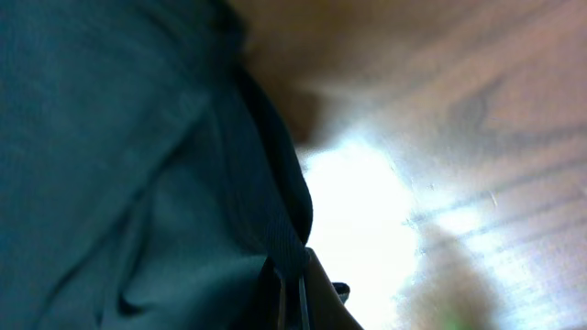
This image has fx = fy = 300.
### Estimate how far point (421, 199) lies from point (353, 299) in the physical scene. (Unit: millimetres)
84 millimeters

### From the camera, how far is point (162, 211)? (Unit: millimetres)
175 millimeters

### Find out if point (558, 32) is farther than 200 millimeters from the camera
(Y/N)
N

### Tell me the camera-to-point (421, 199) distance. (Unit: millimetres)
160 millimeters

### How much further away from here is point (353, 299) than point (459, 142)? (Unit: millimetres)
50 millimeters

